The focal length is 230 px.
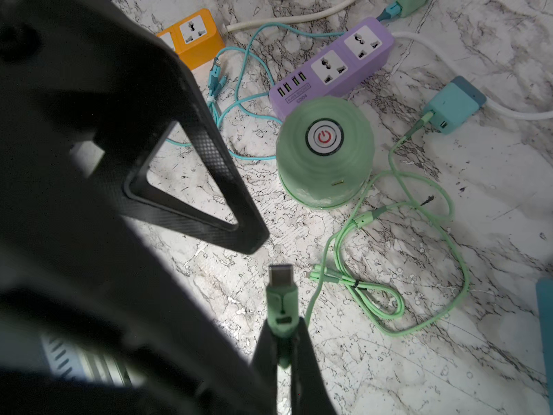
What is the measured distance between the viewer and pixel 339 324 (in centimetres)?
25.9

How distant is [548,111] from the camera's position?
0.775 ft

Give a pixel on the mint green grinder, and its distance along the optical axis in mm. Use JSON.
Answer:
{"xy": [326, 151], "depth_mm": 178}

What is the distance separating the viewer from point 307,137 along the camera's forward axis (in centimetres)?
18.3

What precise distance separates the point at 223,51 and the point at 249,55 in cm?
3.8

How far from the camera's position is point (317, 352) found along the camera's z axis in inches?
10.20

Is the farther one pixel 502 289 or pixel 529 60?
pixel 529 60

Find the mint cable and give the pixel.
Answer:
[422, 208]

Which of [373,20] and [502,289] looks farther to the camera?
[373,20]

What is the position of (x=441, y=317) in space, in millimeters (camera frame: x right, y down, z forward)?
(175, 108, 242)

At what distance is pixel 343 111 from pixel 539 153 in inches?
9.86

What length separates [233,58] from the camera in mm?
344

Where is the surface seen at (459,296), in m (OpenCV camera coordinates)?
(0.192, 0.087, 0.239)

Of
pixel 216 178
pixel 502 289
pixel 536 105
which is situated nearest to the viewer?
pixel 216 178

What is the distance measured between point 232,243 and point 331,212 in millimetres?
194

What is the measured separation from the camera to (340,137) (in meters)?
0.18

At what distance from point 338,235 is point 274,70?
23.3cm

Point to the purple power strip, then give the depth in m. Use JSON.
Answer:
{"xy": [334, 68], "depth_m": 0.277}

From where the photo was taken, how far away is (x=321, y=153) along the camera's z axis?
0.18 meters

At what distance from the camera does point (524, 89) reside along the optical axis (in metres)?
0.26
